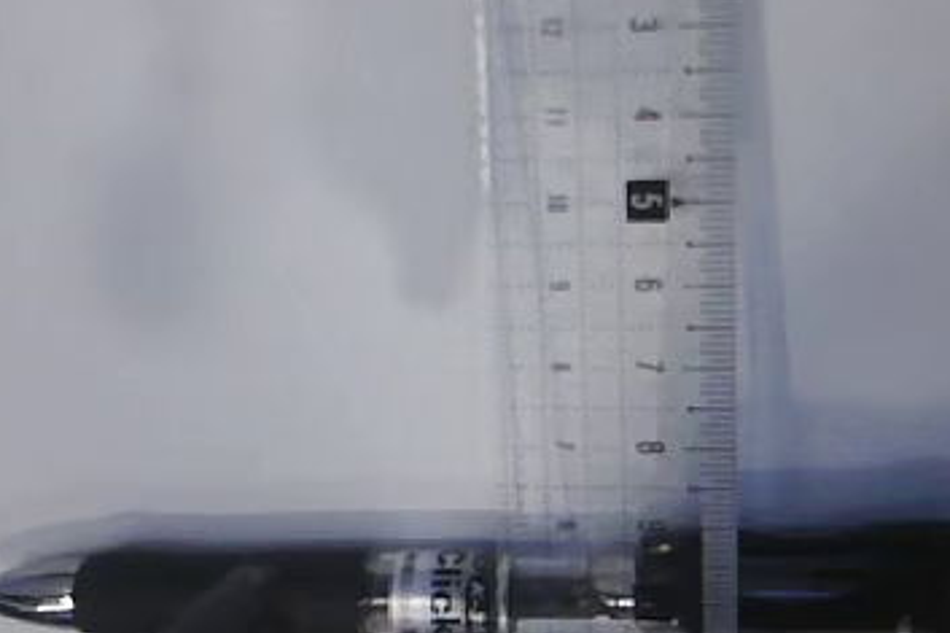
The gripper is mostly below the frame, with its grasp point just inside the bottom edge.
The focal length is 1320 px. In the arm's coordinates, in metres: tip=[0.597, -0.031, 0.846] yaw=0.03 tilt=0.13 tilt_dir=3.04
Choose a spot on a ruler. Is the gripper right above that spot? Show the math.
Ruler: pixel (606, 265)
Where the gripper would land: (645, 388)
Offset right in the picture ≈ -0.006 m
Offset up in the picture ≈ 0.015 m
Picture right, in the arm's axes = (cos(yaw), sin(yaw)) = (cos(0.03), sin(0.03)) = (1.000, 0.030)
Picture up, in the arm's axes = (-sin(yaw), cos(yaw)) = (-0.030, 1.000)
Move = offset right × picture right + offset up × picture up = -0.006 × (1.000, 0.030) + 0.015 × (-0.030, 1.000) = (-0.006, 0.015) m
Target = tip + move = (0.597, -0.031) + (-0.006, 0.015) = (0.591, -0.016) m
Distance to move = √((-0.006)² + 0.015²) = 0.016 m
Lined up (within 0.02 m)? 0.016 < 0.02, so yes
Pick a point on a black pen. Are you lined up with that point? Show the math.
Black pen: pixel (536, 588)
Where the gripper would land: (645, 388)
Offset right in the picture ≈ -0.014 m
Offset up in the picture ≈ -0.028 m
Picture right, in the arm's axes = (cos(yaw), sin(yaw)) = (cos(0.03), sin(0.03)) = (1.000, 0.030)
Picture up, in the arm's axes = (-sin(yaw), cos(yaw)) = (-0.030, 1.000)
Move = offset right × picture right + offset up × picture up = -0.014 × (1.000, 0.030) + (-0.028) × (-0.030, 1.000) = (-0.013, -0.028) m
Target = tip + move = (0.597, -0.031) + (-0.013, -0.028) = (0.584, -0.059) m
Distance to move = √((-0.013)² + (-0.028)²) = 0.031 m
Lined up (within 0.02 m)? 0.031 ≥ 0.02, so no
